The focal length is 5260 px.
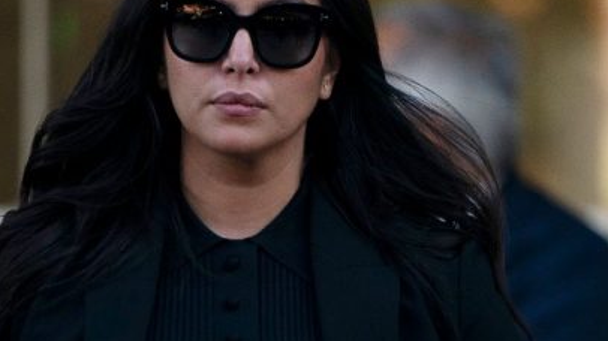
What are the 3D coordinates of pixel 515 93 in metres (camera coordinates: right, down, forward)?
(0.42, -0.15, 10.49)

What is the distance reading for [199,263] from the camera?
20.3 feet

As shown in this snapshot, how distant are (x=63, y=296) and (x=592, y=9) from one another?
382 inches

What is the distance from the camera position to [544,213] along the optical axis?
9.84m

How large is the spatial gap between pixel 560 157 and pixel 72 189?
371 inches

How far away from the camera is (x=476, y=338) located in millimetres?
6155

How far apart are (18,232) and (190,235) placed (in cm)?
21

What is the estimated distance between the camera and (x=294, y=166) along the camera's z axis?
20.7 feet

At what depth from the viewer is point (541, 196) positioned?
10000 mm

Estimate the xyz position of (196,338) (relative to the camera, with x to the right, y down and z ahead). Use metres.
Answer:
(-0.12, 0.20, 6.10)

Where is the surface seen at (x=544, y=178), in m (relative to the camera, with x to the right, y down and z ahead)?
(0.71, 0.02, 15.64)

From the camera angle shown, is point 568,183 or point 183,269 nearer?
point 183,269

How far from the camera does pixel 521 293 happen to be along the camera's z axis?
9.59m

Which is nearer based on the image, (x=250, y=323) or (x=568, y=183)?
(x=250, y=323)

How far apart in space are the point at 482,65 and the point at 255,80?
4156mm

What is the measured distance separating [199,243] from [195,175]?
0.09 metres

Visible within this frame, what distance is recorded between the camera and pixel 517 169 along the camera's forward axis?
10.2 meters

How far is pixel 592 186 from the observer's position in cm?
1578

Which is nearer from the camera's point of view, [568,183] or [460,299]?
[460,299]

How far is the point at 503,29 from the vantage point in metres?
10.7

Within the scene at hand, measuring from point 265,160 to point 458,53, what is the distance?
158 inches
